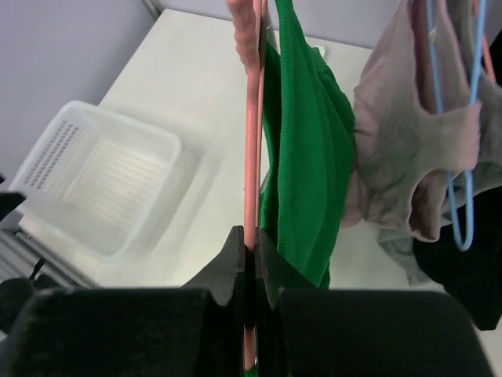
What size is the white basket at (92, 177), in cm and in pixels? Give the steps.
True span ≈ 26.4 cm
Opposite edges: (69, 240), (122, 115)
Span in pixels = √((122 − 69)² + (240 − 115)²) = 136 px
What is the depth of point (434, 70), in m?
0.274
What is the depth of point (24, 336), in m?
0.030
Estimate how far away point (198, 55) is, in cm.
78.1
